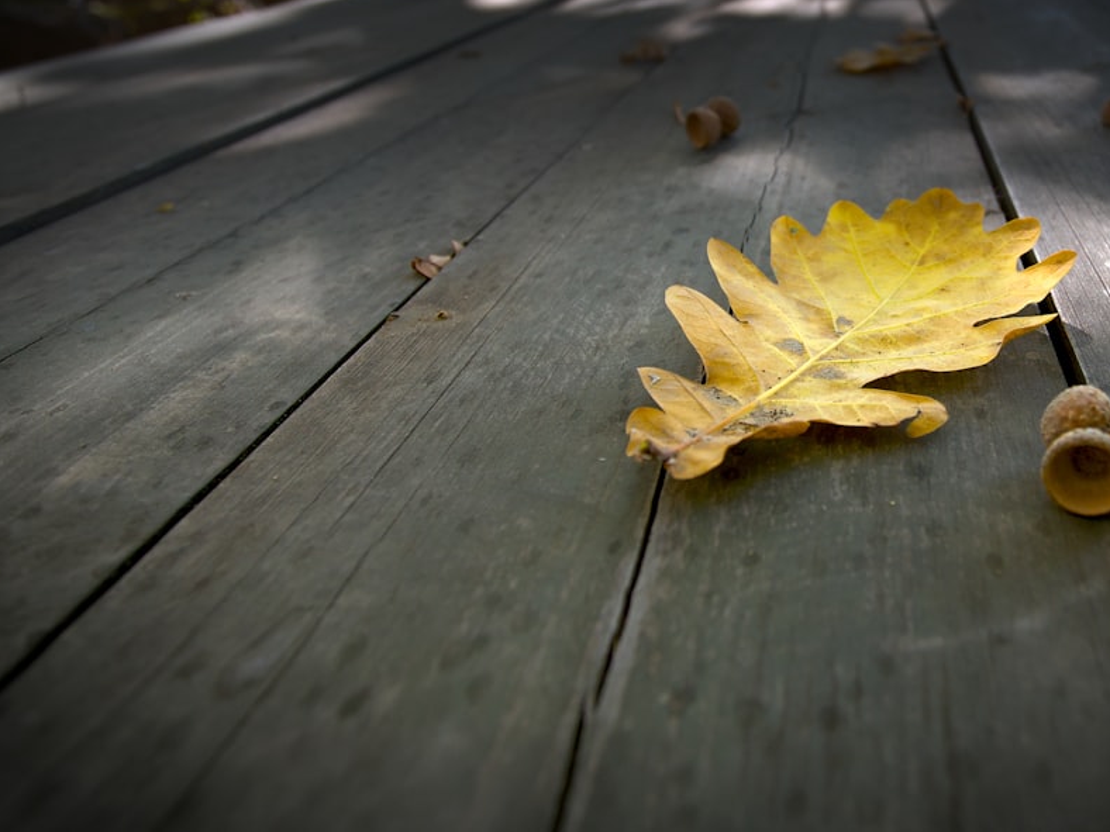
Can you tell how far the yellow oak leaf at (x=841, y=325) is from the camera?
about 0.259 m
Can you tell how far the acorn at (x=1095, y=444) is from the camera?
about 0.197 m
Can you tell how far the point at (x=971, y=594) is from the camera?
about 0.186 m
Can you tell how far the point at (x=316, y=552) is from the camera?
about 0.206 m
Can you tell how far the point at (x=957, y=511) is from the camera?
about 0.204 m
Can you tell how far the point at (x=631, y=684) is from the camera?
about 0.175 m
